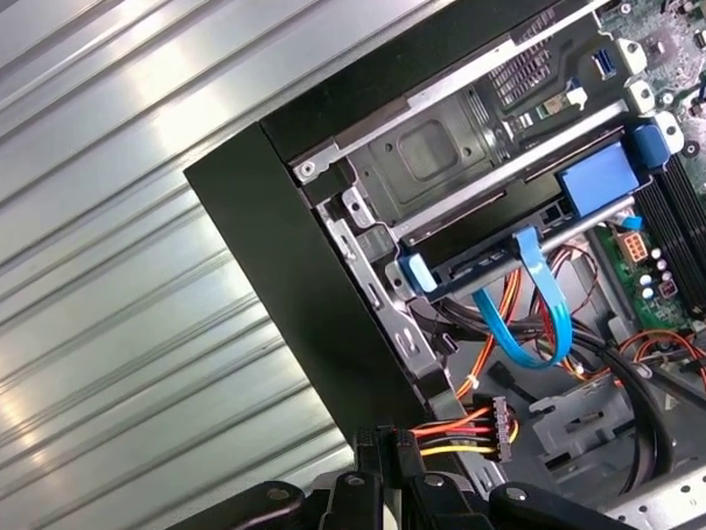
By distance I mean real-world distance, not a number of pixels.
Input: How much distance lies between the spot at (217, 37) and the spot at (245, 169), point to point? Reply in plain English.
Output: approx 21.6 cm
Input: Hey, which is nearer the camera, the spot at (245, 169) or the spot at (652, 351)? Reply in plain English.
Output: The spot at (245, 169), it seems.
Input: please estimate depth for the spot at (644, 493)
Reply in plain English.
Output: The depth is 20.0 cm.
